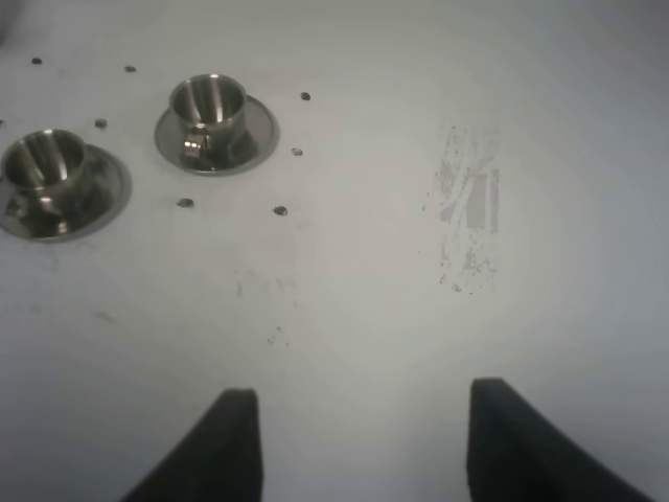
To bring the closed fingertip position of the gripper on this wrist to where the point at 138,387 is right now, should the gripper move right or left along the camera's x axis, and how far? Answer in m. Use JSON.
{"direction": "left", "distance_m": 0.119}

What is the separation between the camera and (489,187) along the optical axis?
472 mm

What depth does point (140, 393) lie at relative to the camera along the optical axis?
371mm

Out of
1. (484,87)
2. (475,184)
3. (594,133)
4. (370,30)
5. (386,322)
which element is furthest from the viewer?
(370,30)

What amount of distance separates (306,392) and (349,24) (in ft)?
1.228

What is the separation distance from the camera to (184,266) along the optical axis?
42.7cm

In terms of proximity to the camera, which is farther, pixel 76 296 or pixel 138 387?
pixel 76 296

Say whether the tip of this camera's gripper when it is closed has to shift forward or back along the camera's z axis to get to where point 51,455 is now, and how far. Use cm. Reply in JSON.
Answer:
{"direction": "back", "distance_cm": 2.8}

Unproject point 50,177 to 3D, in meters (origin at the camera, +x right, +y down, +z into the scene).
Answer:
(-0.199, -0.055, 0.449)

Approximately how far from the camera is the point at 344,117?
1.701 feet

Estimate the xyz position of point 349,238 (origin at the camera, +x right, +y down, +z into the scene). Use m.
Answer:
(0.012, -0.011, 0.442)

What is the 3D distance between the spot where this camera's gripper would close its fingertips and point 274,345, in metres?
0.275

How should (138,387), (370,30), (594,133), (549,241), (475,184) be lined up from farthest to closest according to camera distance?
(370,30) → (594,133) → (475,184) → (549,241) → (138,387)

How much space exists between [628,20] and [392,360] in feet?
1.417

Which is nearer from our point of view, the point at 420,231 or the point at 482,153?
the point at 420,231

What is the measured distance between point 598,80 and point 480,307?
266 mm

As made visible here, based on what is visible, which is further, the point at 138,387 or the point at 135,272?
the point at 135,272

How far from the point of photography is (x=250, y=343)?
0.392 metres

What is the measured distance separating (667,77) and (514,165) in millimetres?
182

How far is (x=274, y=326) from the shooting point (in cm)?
39.9

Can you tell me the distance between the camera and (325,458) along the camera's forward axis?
13.75 inches

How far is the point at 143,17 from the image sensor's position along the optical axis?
0.602 metres

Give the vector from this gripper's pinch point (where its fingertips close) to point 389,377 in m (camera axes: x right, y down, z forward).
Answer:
(0.030, 0.043, 0.259)

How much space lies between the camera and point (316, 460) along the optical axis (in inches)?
13.73

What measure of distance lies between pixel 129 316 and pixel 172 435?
0.087 m

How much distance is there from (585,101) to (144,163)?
36.2 cm

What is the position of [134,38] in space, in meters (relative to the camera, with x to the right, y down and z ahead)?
(-0.181, -0.198, 0.581)
